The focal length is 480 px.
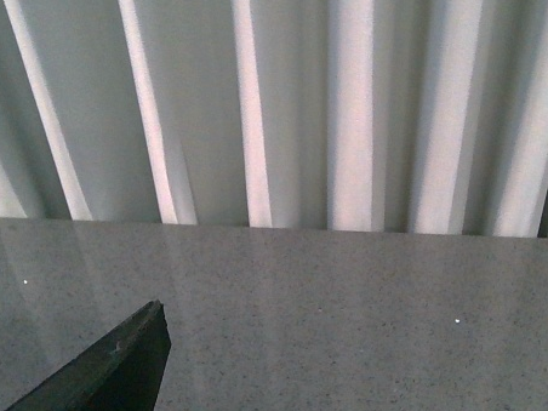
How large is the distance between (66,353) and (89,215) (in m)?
0.270

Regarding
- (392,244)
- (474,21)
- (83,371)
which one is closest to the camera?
(83,371)

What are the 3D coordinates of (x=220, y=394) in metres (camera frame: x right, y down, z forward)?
(-0.046, 0.165, 0.424)

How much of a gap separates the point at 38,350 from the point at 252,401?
22.9 centimetres

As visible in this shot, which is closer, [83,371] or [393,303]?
[83,371]

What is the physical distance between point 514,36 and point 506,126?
108mm

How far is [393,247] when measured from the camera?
0.610 metres

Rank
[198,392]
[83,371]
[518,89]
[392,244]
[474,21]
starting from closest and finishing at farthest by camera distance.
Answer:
[83,371], [198,392], [474,21], [518,89], [392,244]

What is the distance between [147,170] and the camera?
72.0 centimetres

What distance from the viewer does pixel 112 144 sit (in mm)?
679

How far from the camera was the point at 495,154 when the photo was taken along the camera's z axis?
0.608 metres

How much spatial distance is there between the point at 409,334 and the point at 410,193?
9.38 inches

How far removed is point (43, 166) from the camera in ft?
2.382

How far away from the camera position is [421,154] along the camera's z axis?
60.6 cm

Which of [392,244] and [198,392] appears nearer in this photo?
[198,392]

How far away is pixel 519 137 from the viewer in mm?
557

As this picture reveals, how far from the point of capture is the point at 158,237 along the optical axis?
66.3 centimetres

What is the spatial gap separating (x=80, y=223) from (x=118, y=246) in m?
0.092

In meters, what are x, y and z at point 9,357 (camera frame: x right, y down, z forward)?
(-0.256, 0.147, 0.488)

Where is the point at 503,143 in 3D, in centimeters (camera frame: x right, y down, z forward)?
(29.3, -7.9, 59.1)

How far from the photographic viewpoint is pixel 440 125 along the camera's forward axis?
564mm

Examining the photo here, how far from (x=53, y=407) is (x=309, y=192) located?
61.4 cm
